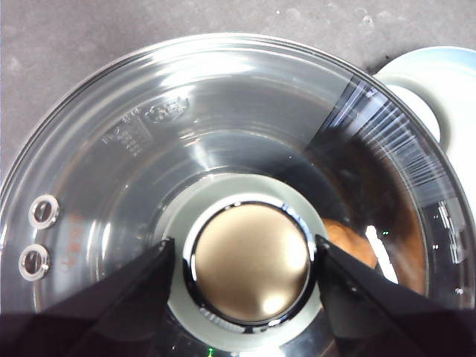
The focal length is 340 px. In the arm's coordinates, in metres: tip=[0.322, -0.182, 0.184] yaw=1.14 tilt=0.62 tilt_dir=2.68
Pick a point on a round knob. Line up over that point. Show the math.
Round knob: at (251, 262)
Where the gripper would land: (243, 247)
Error right in the picture ≈ 0.003 m
Error up in the picture ≈ -0.005 m
Picture right, in the arm's axes = (cos(yaw), sin(yaw)) = (cos(1.14), sin(1.14)) = (0.418, 0.909)
Picture up, in the arm's axes = (-sin(yaw), cos(yaw)) = (-0.909, 0.418)
Move = error right * picture right + error up * picture up = 0.003 * (0.418, 0.909) + (-0.005) * (-0.909, 0.418) = (0.006, 0.001) m
Target = tip + move = (0.322, -0.182) + (0.006, 0.001) = (0.328, -0.181) m
Distance to move = sqrt(0.006^2 + 0.001^2) = 0.006 m
Already lined up (within 0.02 m)? 0.006 < 0.02, so yes
